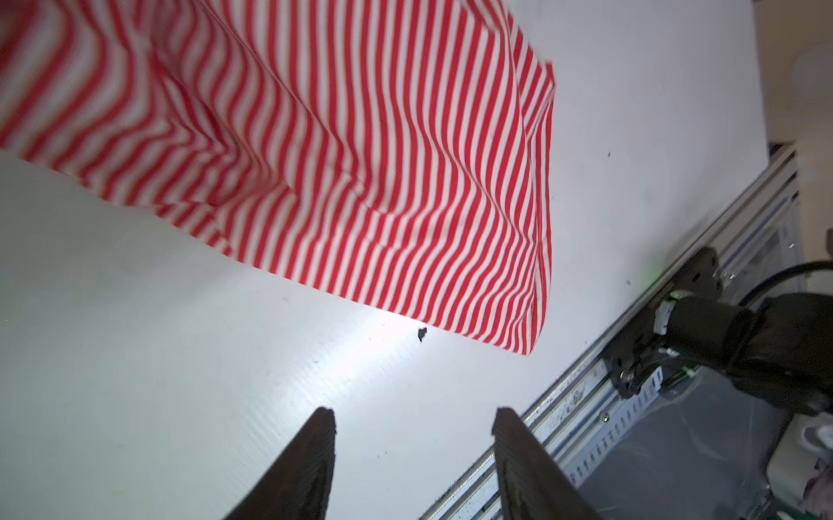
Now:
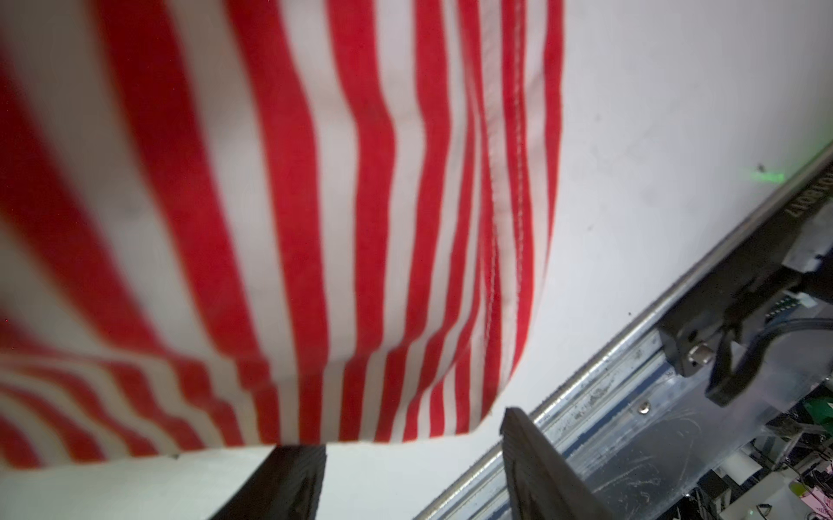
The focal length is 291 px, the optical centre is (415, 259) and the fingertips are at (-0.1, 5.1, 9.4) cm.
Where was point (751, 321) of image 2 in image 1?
[646, 357]
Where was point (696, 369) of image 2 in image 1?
[630, 392]
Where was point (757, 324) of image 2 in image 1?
[647, 359]
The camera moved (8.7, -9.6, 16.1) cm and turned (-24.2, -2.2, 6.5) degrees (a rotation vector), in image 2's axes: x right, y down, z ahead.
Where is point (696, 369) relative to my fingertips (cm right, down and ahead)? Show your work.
Match in image 1: (630, 392)
Lens distortion: small
Without the rotation = (630, 392) rotated by (24.2, 2.2, -6.5) degrees = (636, 239)
Shift in y = 239 - 369 = -130 px
Pixels from centre = 239 - 259 = -20 px
Depth = (focal length * move down - pixels from centre * move ahead) / shift = (291 * (-9.6) - (-20) * 16.1) / (-130) = (-2793.6 - (-322)) / (-130) = -2471.6 / (-130) = 19.0 cm
Right of the camera: about 18.3 cm
Down from the camera: about 6.7 cm
Offset = (right, down, depth) - fingertips = (18.3, 6.7, 19.0) - (-0.1, 5.1, 9.4) = (18.4, 1.6, 9.6) cm
Is that point where the fingertips would close? no
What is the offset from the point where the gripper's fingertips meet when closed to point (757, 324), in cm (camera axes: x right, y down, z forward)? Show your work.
Match in image 1: (647, 359)
Lens distortion: small, but non-square pixels can throw off triangulation
Estimated depth: about 15.2 cm
Right of the camera: about 17.9 cm
Down from the camera: about 3.2 cm
Offset = (right, down, depth) - fingertips = (17.9, 3.2, 15.2) - (-0.1, 5.1, 9.4) = (18.0, -1.9, 5.8) cm
Is that point where the fingertips would close? no
